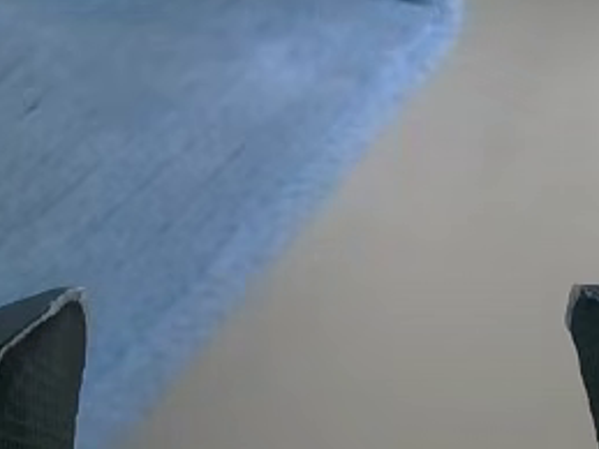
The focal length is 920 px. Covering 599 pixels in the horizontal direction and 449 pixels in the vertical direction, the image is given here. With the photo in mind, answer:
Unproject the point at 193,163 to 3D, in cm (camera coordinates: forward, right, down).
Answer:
(19.0, -2.2, -1.3)

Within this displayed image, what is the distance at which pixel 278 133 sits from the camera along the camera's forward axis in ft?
0.662

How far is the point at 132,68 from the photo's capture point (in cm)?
21.2

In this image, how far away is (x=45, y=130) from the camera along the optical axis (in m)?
0.191

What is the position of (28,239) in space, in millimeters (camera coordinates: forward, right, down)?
(167, -50, 3)

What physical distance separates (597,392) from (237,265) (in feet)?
0.276

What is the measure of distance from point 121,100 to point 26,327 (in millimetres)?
126

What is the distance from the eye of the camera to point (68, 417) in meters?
0.095

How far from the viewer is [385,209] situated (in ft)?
0.623

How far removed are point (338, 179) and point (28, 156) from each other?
0.065m

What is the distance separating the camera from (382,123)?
21.3cm

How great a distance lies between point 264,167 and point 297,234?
0.064ft

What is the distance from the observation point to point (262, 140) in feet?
0.653

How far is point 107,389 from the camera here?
0.145m

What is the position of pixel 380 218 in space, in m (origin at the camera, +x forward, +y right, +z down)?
(0.188, 0.016, -0.001)

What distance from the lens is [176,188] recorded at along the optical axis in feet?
0.601

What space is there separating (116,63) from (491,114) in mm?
90
